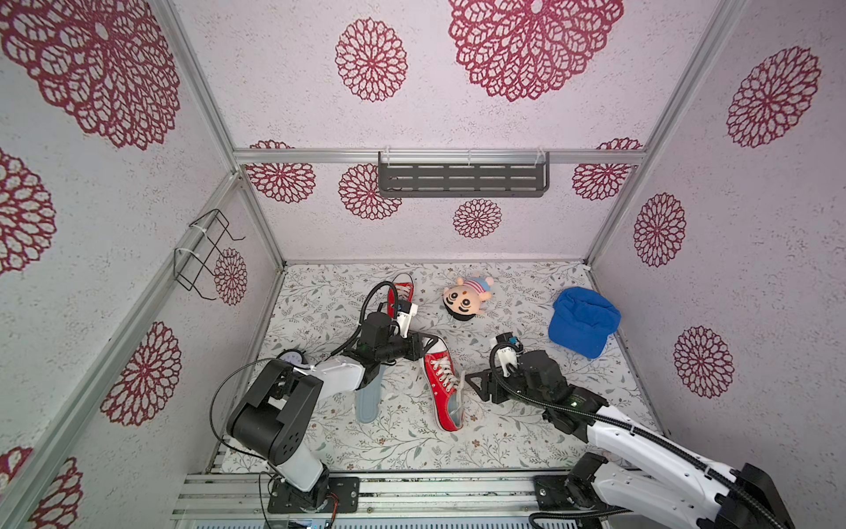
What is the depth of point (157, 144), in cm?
69.7
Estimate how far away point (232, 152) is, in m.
0.925
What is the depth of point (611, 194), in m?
1.080
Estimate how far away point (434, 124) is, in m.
0.894
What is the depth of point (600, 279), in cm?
124.1
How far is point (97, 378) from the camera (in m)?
0.542
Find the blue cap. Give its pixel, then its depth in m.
(582, 322), 1.023 m
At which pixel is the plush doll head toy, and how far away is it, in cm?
(462, 301), 101.7 cm
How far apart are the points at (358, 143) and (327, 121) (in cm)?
9.7
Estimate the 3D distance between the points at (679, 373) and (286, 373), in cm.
96.7
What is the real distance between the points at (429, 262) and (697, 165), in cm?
80.8
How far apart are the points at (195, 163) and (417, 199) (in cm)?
61.5
